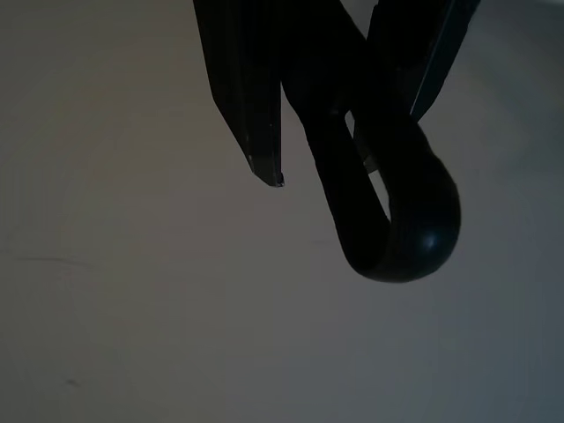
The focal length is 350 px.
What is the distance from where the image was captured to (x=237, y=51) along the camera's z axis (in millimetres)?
60

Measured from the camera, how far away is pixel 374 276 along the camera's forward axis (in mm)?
61

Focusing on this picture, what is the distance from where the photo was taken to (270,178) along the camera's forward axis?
0.301ft

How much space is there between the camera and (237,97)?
6.8 cm

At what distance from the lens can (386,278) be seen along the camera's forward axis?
6.0 cm

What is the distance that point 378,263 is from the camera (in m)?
0.060

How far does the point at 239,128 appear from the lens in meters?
0.075
